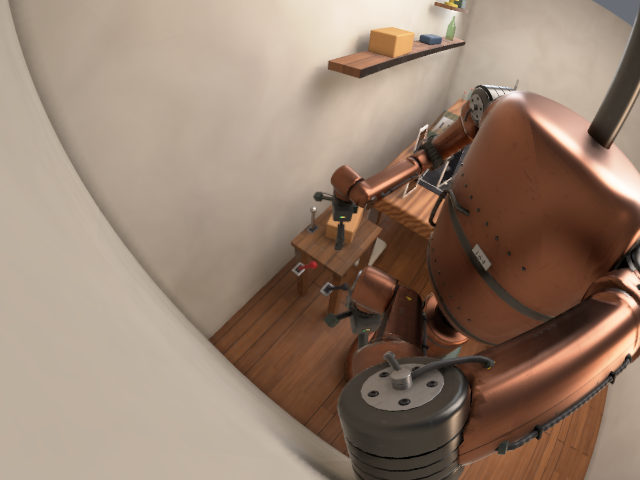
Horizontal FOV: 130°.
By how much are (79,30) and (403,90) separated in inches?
84.67

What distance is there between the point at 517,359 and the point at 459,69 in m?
3.902

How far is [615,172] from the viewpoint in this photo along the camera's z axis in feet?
0.752

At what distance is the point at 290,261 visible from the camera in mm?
1952

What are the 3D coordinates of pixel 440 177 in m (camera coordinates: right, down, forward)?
(0.623, -0.323, 1.344)

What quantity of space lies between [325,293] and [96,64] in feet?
3.741

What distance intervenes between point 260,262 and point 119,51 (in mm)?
1321

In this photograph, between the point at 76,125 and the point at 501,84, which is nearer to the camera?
the point at 76,125

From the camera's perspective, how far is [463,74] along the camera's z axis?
2880 millimetres

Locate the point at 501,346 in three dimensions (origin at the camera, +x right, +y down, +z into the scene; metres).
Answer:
(0.162, 0.095, 0.204)

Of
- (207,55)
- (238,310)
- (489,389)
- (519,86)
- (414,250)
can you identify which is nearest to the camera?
(489,389)

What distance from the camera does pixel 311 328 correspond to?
5.453 feet

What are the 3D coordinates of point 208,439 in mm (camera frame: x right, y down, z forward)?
(-33, 60, 65)

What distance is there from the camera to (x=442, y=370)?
187 mm

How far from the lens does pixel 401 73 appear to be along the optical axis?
1770 mm

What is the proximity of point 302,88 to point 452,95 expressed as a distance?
3.086 m

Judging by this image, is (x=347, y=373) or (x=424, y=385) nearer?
(x=424, y=385)

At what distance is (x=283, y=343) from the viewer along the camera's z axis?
159.5 cm

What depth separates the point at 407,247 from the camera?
2.065 m

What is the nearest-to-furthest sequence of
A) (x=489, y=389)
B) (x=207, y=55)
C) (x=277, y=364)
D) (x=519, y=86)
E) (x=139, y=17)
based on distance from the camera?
(x=489, y=389)
(x=139, y=17)
(x=207, y=55)
(x=277, y=364)
(x=519, y=86)

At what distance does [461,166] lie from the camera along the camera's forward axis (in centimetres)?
48.4

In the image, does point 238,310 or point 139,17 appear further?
point 238,310

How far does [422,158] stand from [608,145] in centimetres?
59.7
